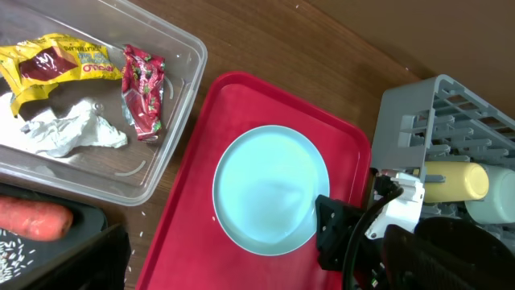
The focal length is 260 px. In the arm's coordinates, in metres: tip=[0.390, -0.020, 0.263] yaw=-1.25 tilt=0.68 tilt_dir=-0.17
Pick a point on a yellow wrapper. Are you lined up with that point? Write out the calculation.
Yellow wrapper: at (51, 60)
Where the gripper would land if it went straight down: (181, 195)
Gap right in the picture ≈ -0.144 m
Gap up in the picture ≈ 0.142 m
Picture right, in the arm's axes = (cos(yaw), sin(yaw)) = (cos(-1.25), sin(-1.25)) = (0.315, -0.949)
Picture up, in the arm's axes = (-sin(yaw), cos(yaw)) = (0.949, 0.315)
Move = gap right · picture right + gap up · picture up = -0.144 · (0.315, -0.949) + 0.142 · (0.949, 0.315) = (0.089, 0.181) m
Target = tip + move = (0.390, -0.020) + (0.089, 0.181) = (0.479, 0.161) m
Distance to move = √(0.089² + 0.181²) = 0.202 m
Lined up (within 0.02 m)? 0.202 ≥ 0.02, so no
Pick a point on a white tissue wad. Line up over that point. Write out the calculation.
White tissue wad: at (83, 129)
Where the gripper would land if it went straight down: (181, 195)
Gap right in the picture ≈ -0.117 m
Gap up in the picture ≈ 0.077 m
Picture right, in the arm's axes = (cos(yaw), sin(yaw)) = (cos(-1.25), sin(-1.25)) = (0.315, -0.949)
Picture up, in the arm's axes = (-sin(yaw), cos(yaw)) = (0.949, 0.315)
Move = gap right · picture right + gap up · picture up = -0.117 · (0.315, -0.949) + 0.077 · (0.949, 0.315) = (0.036, 0.135) m
Target = tip + move = (0.390, -0.020) + (0.036, 0.135) = (0.426, 0.115) m
Distance to move = √(0.036² + 0.135²) = 0.140 m
Already lined up (within 0.02 m)? 0.140 ≥ 0.02, so no
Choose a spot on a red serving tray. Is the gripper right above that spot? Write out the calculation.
Red serving tray: at (195, 261)
Where the gripper would land if it went straight down: (181, 195)
Gap right in the picture ≈ 0.022 m
Gap up in the picture ≈ -0.086 m
Picture right, in the arm's axes = (cos(yaw), sin(yaw)) = (cos(-1.25), sin(-1.25)) = (0.315, -0.949)
Picture up, in the arm's axes = (-sin(yaw), cos(yaw)) = (0.949, 0.315)
Move = gap right · picture right + gap up · picture up = 0.022 · (0.315, -0.949) + (-0.086) · (0.949, 0.315) = (-0.075, -0.048) m
Target = tip + move = (0.390, -0.020) + (-0.075, -0.048) = (0.315, -0.068) m
Distance to move = √((-0.075)² + (-0.048)²) = 0.089 m
Lined up (within 0.02 m)? 0.089 ≥ 0.02, so no
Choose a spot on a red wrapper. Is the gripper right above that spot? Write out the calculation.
Red wrapper: at (143, 69)
Where the gripper would land if it went straight down: (181, 195)
Gap right in the picture ≈ -0.057 m
Gap up in the picture ≈ 0.158 m
Picture right, in the arm's axes = (cos(yaw), sin(yaw)) = (cos(-1.25), sin(-1.25)) = (0.315, -0.949)
Picture up, in the arm's axes = (-sin(yaw), cos(yaw)) = (0.949, 0.315)
Move = gap right · picture right + gap up · picture up = -0.057 · (0.315, -0.949) + 0.158 · (0.949, 0.315) = (0.132, 0.104) m
Target = tip + move = (0.390, -0.020) + (0.132, 0.104) = (0.522, 0.084) m
Distance to move = √(0.132² + 0.104²) = 0.168 m
Lined up (within 0.02 m)? 0.168 ≥ 0.02, so no
